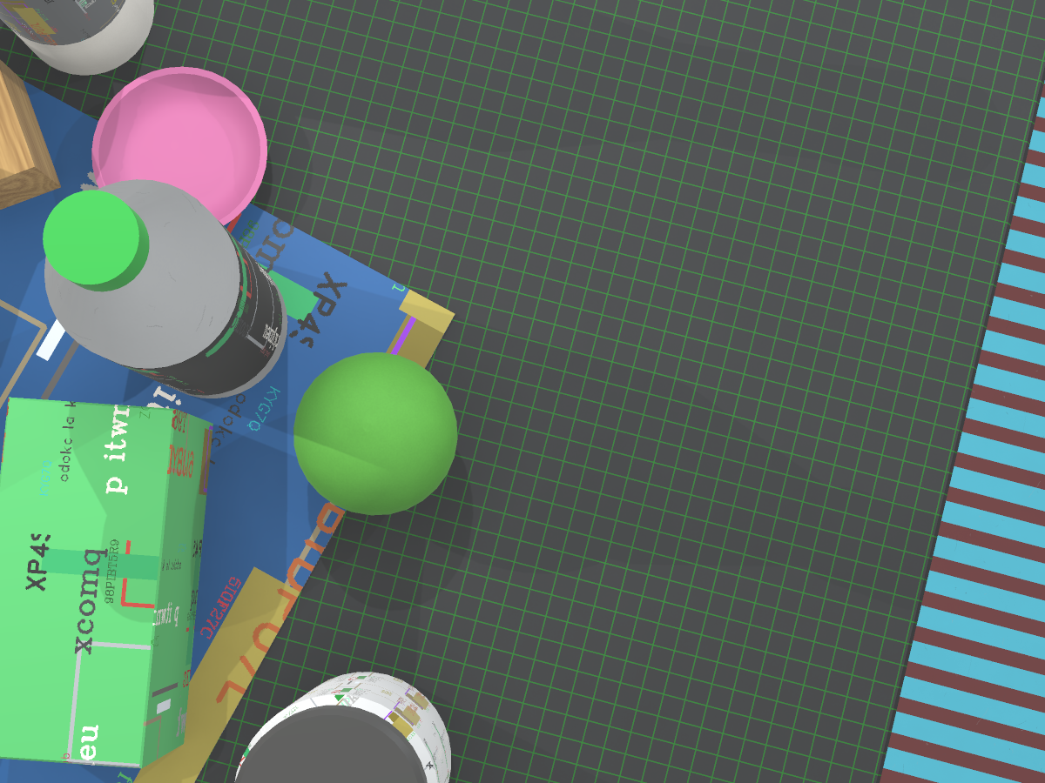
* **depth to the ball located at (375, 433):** 0.577 m
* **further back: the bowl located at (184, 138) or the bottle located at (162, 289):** the bowl
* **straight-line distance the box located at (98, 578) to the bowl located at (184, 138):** 0.202 m
